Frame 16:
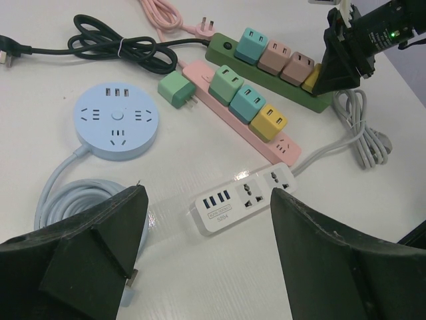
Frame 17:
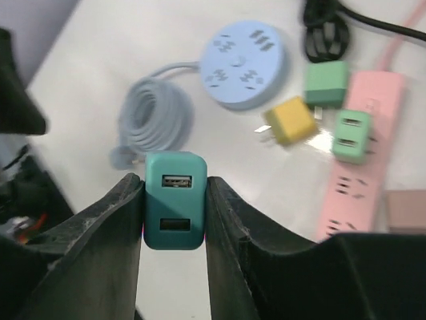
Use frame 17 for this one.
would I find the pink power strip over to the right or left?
right
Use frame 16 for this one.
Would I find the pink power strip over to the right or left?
right
